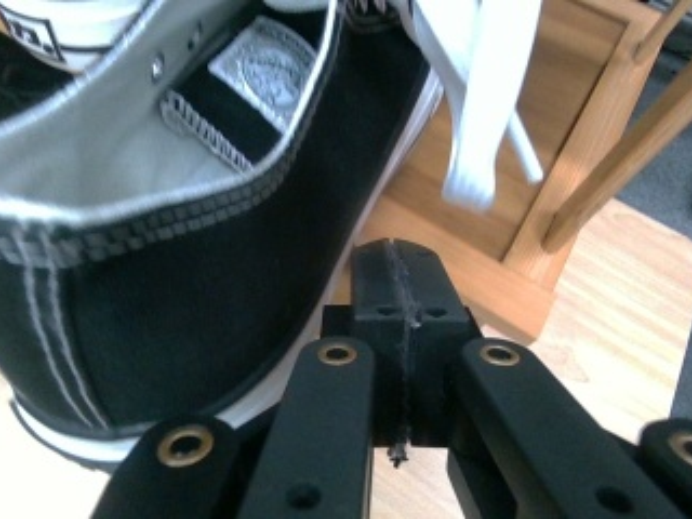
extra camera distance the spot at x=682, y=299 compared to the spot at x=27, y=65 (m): 0.13
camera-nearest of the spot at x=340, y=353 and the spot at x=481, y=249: spot at x=340, y=353
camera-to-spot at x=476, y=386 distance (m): 0.07
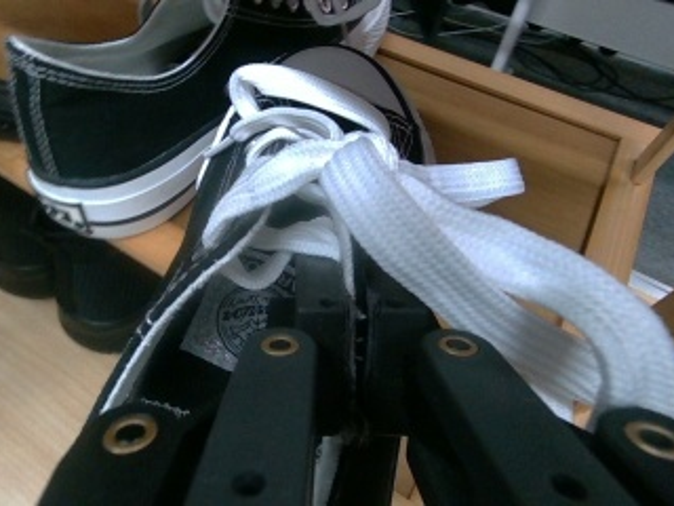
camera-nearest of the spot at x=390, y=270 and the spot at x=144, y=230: spot at x=390, y=270
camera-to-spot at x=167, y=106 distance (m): 0.17
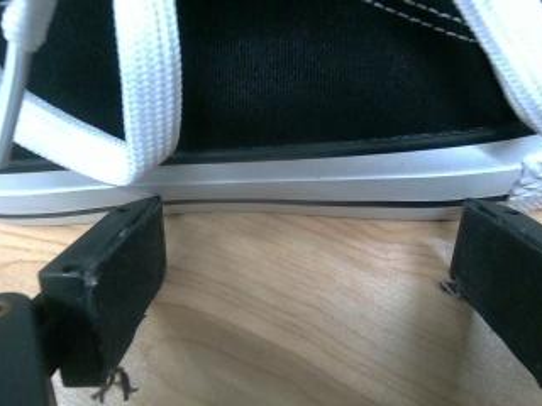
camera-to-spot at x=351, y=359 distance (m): 0.09
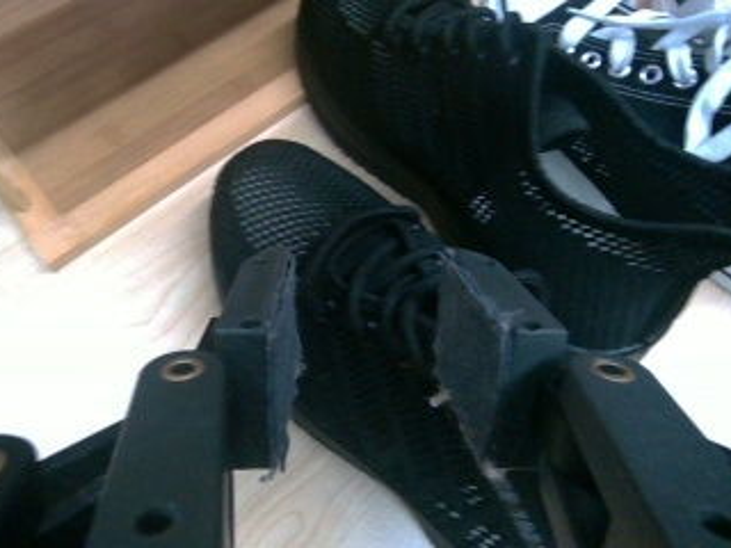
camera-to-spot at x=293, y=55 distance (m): 0.32
